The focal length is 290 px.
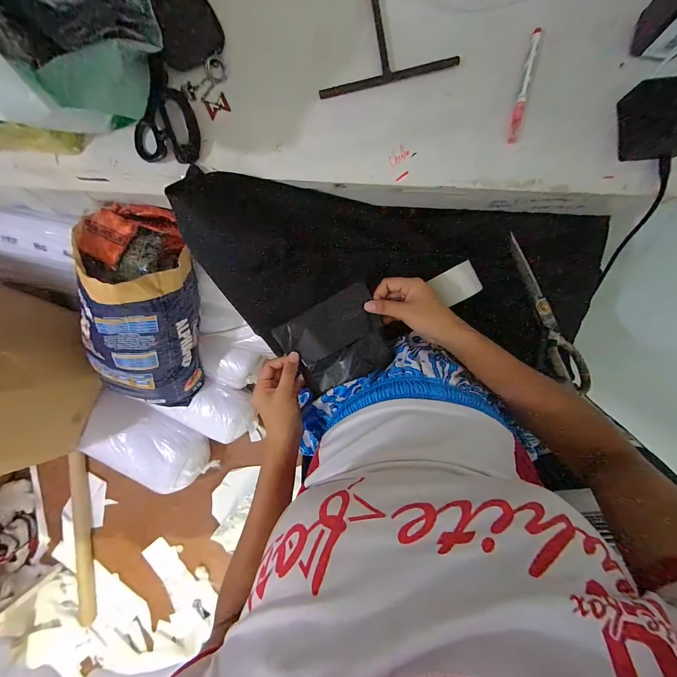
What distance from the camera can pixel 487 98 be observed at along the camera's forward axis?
367 mm

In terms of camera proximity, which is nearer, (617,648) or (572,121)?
(617,648)

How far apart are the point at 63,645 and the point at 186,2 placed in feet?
7.689

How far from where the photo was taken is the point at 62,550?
1.355m

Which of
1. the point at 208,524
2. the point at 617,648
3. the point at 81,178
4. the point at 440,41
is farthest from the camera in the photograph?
the point at 208,524

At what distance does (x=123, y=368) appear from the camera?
0.843m

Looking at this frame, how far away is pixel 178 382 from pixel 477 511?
3.424 ft

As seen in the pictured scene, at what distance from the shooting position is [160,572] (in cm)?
135.0

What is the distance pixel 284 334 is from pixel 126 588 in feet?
5.945

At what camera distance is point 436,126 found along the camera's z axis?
37.1cm

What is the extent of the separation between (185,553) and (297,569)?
5.265 feet

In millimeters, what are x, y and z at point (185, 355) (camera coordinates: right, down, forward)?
(-509, 57, 949)

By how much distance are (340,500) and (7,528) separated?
199.9 cm

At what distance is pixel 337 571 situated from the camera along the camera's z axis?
171 mm

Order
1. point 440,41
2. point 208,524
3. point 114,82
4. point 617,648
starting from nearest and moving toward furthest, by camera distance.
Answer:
point 617,648 < point 114,82 < point 440,41 < point 208,524

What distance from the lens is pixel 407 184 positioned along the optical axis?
1.262 feet

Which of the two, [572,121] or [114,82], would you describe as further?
[572,121]

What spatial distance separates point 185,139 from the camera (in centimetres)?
39.0

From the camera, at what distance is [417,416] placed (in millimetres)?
305

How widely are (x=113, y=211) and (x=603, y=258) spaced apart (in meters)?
1.039

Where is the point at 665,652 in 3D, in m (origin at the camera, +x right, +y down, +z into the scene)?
(0.140, 0.135, 0.123)

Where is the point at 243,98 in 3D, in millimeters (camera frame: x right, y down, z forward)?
(-130, -330, 393)
